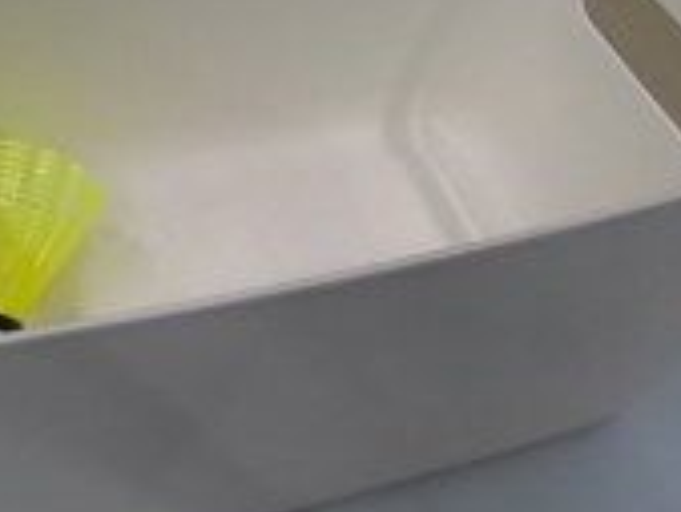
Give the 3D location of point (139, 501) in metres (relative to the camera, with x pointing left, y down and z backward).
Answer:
(0.054, 0.067, -0.228)

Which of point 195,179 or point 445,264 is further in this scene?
point 195,179

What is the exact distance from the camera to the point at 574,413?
298 mm

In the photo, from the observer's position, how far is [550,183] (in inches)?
14.00

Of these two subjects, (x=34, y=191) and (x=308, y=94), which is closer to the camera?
(x=34, y=191)

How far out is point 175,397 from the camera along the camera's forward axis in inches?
7.19

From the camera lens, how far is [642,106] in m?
0.306

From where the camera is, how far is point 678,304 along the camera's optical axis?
0.807ft

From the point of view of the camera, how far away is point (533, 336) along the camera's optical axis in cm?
22.5

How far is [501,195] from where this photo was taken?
0.378 meters

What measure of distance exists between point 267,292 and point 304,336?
22 mm

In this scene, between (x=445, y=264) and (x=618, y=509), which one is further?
(x=618, y=509)

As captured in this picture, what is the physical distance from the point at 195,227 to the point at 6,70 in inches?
3.73

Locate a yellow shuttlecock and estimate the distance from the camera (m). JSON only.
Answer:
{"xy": [10, 227], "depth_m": 0.294}

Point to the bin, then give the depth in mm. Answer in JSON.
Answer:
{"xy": [469, 312], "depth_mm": 198}

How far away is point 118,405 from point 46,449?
0.024 meters

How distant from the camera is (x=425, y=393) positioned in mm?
231

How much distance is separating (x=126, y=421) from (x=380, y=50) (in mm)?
235

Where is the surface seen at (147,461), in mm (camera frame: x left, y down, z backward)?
(47, 50, -208)
